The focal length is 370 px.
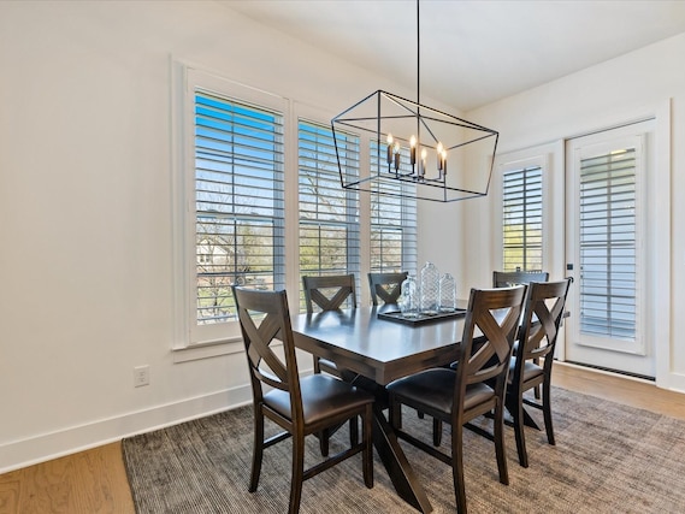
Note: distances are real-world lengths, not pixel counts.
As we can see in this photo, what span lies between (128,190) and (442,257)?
3.14 meters

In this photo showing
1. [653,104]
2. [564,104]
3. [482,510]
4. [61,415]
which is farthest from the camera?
[564,104]

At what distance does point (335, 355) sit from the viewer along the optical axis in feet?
5.08

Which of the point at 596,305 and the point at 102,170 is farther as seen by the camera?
the point at 596,305

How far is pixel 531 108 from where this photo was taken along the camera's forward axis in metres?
3.87

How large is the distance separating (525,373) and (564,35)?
8.89 ft

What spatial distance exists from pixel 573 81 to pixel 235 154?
10.8 feet

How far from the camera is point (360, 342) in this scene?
1581 millimetres

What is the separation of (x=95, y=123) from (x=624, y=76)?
4126 mm

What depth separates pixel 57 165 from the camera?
6.89 feet

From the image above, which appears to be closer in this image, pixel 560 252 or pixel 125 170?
pixel 125 170

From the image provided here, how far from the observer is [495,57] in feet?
10.7

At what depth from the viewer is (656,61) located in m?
2.99

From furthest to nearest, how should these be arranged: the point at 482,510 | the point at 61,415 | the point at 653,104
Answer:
the point at 653,104
the point at 61,415
the point at 482,510

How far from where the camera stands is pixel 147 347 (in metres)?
2.38

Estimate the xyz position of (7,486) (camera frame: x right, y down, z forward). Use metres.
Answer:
(-1.59, 1.09, 1.83)

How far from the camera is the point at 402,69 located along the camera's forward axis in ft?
11.6

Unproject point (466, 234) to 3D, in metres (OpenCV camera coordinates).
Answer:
(1.53, -0.28, 4.50)

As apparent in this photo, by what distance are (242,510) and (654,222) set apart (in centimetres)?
366

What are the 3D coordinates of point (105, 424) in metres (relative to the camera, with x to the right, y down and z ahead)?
(-1.38, 0.98, 2.22)

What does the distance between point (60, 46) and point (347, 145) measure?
80.4 inches

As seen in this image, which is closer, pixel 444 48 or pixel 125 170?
pixel 125 170

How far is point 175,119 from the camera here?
8.08 feet
